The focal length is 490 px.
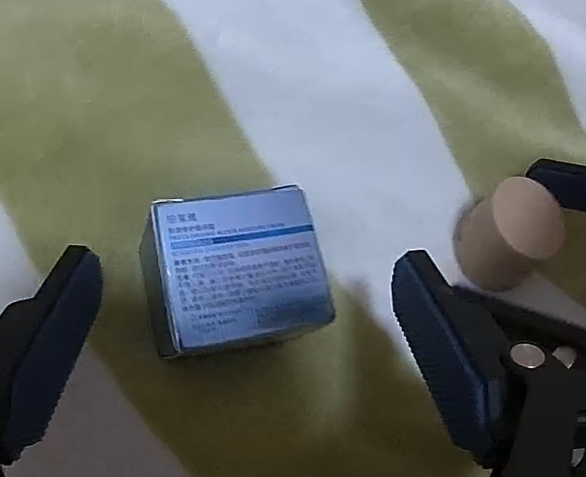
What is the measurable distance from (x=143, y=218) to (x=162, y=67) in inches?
1.74

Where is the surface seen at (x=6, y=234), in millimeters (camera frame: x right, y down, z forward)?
(-75, 2, 116)

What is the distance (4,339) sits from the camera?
3.05 inches

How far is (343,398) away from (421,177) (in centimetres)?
7.9

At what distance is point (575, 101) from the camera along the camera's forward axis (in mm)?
187

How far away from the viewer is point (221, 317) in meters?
0.10

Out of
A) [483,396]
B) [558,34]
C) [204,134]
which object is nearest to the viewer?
[483,396]

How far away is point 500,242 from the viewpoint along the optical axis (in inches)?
5.88

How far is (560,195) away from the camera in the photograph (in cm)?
16.9

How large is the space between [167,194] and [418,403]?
94mm

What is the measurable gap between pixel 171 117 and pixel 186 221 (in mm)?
42

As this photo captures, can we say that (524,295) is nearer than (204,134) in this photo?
No

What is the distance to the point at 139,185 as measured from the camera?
12.9 centimetres

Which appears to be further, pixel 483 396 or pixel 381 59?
pixel 381 59

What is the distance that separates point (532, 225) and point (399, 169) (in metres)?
0.05

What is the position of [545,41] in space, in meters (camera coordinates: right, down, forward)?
(0.112, -0.079, 0.182)

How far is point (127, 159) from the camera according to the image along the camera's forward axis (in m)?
0.13

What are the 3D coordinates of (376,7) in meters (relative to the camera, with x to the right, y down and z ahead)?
(0.032, -0.082, 0.163)

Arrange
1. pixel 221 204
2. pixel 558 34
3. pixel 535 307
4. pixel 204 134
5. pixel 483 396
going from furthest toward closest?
pixel 558 34, pixel 535 307, pixel 204 134, pixel 221 204, pixel 483 396

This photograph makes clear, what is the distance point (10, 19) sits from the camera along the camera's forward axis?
119 mm

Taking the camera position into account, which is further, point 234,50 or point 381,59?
point 381,59

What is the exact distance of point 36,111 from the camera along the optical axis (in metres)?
0.12

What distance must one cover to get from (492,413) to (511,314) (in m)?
0.06
